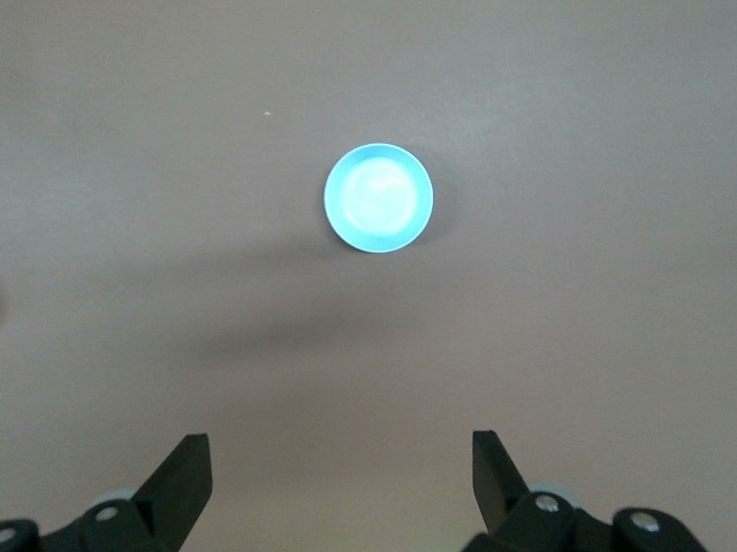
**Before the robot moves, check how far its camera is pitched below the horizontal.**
78 deg.

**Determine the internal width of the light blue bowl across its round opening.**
11 centimeters.

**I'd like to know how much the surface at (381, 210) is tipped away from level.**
1 deg.

